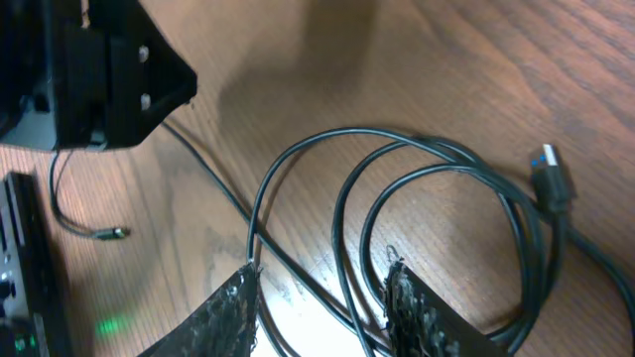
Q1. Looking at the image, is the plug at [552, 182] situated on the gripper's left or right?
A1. right

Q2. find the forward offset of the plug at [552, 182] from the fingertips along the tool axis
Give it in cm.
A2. 7.4 centimetres

